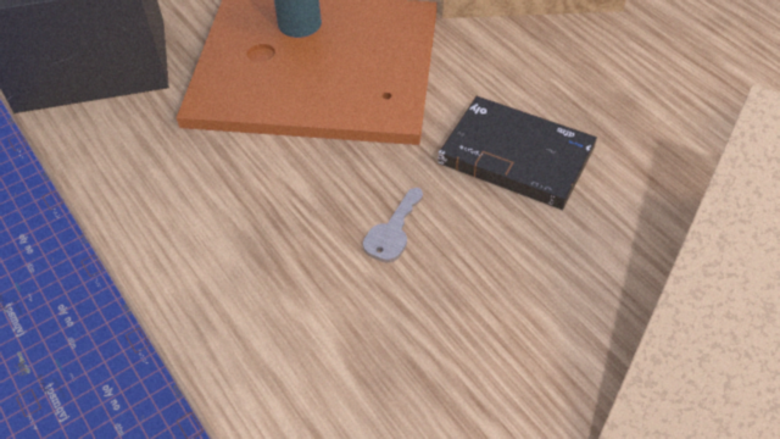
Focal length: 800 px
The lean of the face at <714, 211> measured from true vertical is 65 degrees.
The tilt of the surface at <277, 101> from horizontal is 0 degrees.
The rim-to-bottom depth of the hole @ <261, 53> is 0.4 cm.
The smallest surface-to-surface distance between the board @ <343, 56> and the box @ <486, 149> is 1.6 cm.
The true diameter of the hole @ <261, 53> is 1.8 cm.
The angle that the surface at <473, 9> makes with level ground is 90 degrees.
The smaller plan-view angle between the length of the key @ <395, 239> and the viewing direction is 29 degrees.
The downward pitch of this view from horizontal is 52 degrees.
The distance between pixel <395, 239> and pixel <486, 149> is 7.6 cm.
